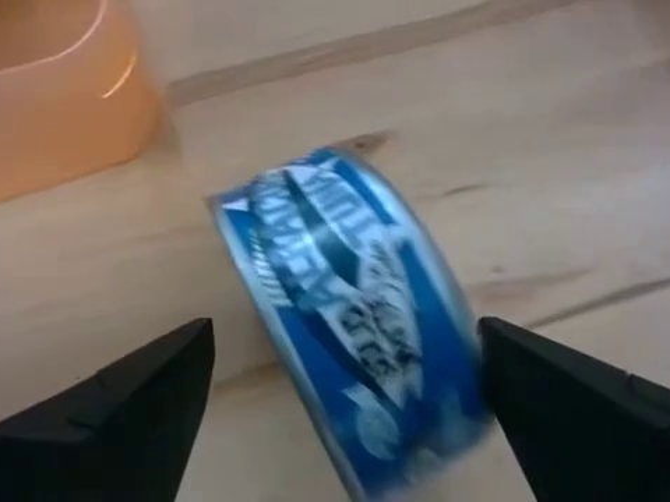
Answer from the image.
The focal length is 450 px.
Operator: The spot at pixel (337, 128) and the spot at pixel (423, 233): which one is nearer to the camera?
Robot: The spot at pixel (423, 233)
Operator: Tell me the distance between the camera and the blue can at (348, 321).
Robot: 7.8cm
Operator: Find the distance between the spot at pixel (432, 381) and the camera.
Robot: 8.1cm
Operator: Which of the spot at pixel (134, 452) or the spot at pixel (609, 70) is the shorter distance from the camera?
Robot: The spot at pixel (134, 452)
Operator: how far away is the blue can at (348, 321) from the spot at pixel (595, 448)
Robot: 4.3cm
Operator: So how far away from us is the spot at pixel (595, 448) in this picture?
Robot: 7.2cm
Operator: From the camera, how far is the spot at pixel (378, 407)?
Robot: 7.9cm
